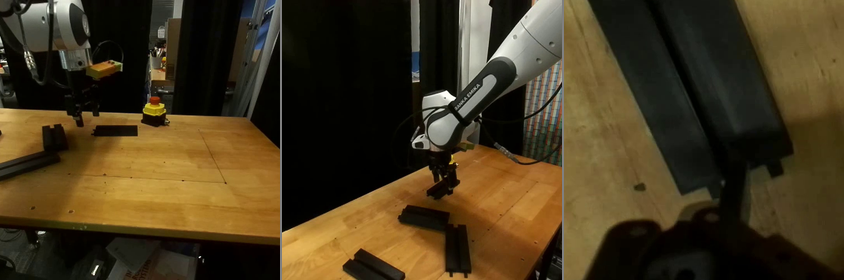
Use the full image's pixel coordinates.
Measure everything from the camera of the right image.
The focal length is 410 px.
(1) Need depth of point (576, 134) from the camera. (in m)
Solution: 0.241
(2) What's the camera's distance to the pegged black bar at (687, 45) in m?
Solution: 0.207
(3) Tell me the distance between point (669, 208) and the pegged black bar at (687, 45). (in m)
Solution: 0.094
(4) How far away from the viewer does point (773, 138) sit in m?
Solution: 0.214
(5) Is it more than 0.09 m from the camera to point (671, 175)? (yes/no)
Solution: yes
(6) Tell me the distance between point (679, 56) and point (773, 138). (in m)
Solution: 0.064
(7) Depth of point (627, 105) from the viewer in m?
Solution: 0.231
